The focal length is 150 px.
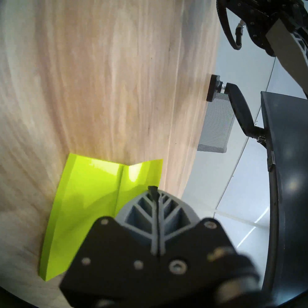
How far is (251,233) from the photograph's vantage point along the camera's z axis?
96.69 inches

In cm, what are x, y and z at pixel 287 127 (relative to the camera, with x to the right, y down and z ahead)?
(39.1, -7.5, 38.4)

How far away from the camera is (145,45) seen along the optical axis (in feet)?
0.329

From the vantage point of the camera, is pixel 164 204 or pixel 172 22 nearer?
pixel 164 204

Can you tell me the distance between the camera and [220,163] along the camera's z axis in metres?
2.192

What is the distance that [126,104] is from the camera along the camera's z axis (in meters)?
0.104

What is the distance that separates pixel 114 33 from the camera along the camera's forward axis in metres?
0.073

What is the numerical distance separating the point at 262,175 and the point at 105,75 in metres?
2.518

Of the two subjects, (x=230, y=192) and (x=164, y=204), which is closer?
(x=164, y=204)

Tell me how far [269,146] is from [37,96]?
1.528ft

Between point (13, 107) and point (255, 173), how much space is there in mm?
2525

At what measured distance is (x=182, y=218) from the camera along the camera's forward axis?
8.5 cm

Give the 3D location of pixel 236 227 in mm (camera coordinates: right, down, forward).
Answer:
(1439, 1303, 2471)

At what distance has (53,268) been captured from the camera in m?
0.072

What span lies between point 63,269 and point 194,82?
1.024 feet

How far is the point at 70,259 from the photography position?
8.5 centimetres

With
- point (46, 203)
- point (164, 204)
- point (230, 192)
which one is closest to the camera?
point (46, 203)

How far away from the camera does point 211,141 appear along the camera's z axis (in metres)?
1.144

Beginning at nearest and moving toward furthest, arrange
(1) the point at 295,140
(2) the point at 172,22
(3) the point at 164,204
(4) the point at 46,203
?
1. (4) the point at 46,203
2. (3) the point at 164,204
3. (2) the point at 172,22
4. (1) the point at 295,140

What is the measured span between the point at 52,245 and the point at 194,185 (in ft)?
8.861

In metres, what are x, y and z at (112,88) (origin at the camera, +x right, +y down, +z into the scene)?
(-0.025, -0.038, 0.086)

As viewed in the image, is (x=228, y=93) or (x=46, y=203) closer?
(x=46, y=203)

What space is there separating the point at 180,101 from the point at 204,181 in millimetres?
2468
